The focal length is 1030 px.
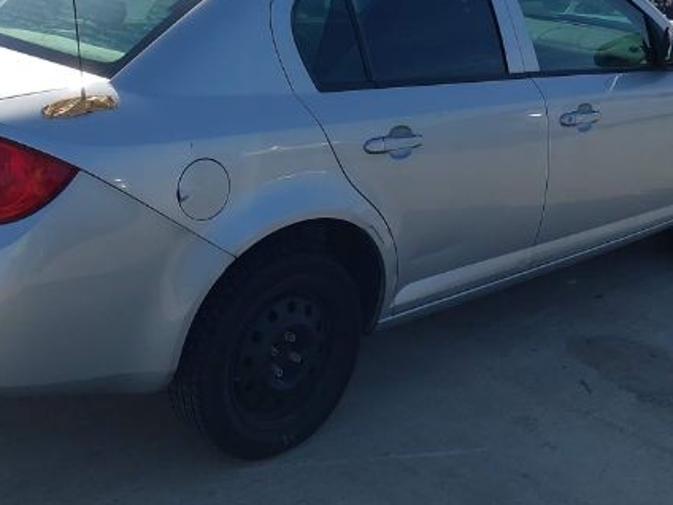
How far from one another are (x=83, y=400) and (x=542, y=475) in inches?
62.4

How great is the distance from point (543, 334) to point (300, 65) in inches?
72.5

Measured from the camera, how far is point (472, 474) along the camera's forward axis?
334 cm

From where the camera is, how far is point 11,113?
2.66 meters

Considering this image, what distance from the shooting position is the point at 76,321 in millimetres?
2716

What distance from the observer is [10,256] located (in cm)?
257

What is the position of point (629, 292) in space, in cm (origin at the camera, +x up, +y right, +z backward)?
(-18, 136, -488)

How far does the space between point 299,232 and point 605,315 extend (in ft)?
6.41

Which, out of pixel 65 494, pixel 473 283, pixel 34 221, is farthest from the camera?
pixel 473 283

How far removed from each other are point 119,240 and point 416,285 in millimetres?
1271

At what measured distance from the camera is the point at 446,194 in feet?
11.5

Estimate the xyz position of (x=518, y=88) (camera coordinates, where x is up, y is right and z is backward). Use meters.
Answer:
(0.60, 0.66, -3.74)

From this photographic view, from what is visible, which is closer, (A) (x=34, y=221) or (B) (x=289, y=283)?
(A) (x=34, y=221)

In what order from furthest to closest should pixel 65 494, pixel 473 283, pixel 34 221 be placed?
pixel 473 283, pixel 65 494, pixel 34 221

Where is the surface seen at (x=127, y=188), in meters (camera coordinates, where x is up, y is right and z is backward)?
(0.17, -0.55, -2.66)

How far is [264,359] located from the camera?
319cm

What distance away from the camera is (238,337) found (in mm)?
3064

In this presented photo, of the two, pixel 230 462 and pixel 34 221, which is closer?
pixel 34 221

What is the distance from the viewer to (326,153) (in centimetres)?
309

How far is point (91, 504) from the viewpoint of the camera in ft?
10.1

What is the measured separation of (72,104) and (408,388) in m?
1.77

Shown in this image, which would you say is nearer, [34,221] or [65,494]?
[34,221]

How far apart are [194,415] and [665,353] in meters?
2.13
